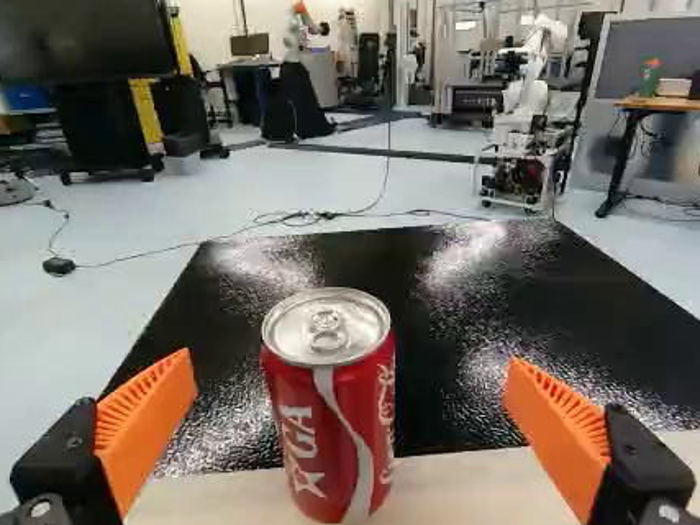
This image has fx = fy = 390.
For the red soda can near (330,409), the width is 52 mm.
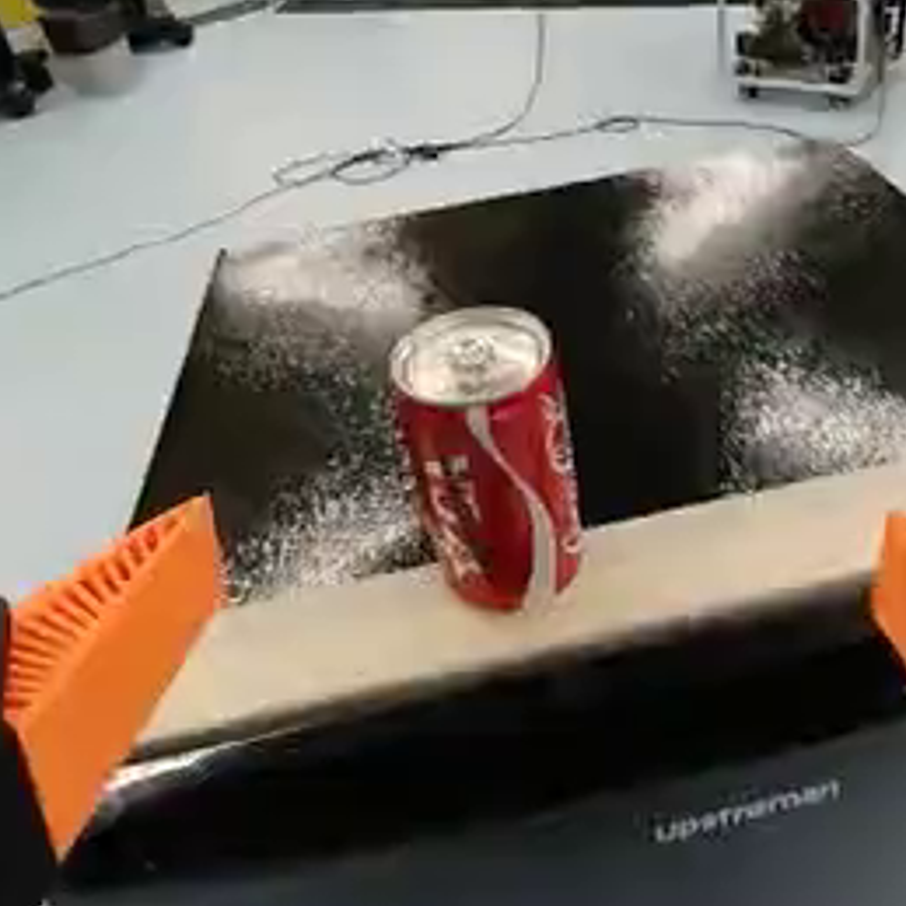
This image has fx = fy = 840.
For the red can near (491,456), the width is 53 mm.
